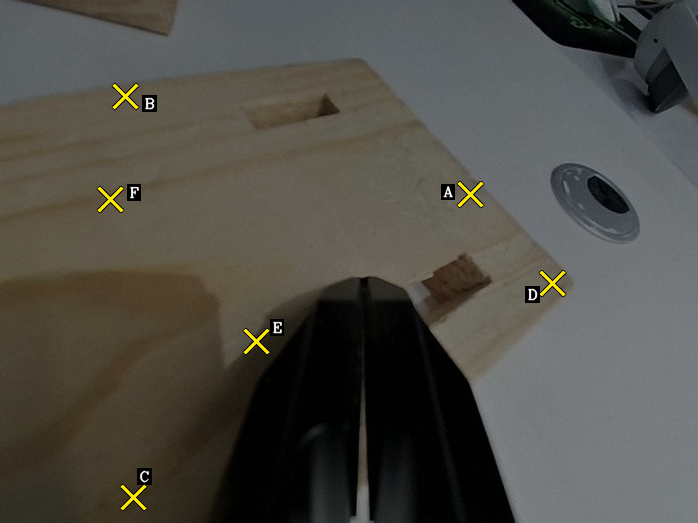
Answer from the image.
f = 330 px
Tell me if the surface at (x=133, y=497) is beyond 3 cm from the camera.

Yes.

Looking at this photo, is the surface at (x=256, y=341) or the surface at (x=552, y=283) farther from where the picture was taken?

The surface at (x=552, y=283).

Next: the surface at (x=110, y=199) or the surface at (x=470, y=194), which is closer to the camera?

The surface at (x=110, y=199).

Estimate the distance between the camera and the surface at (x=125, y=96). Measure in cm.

Approximately 11.2 cm.

